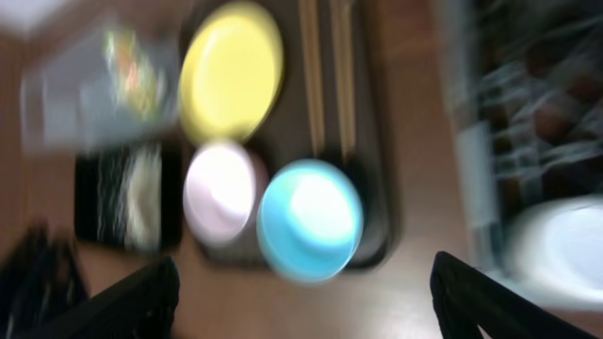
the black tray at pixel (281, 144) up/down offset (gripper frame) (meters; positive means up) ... -0.065
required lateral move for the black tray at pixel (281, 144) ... left
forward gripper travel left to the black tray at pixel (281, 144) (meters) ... 0.300
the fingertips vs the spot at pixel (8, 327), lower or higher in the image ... higher
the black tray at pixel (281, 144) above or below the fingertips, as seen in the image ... above
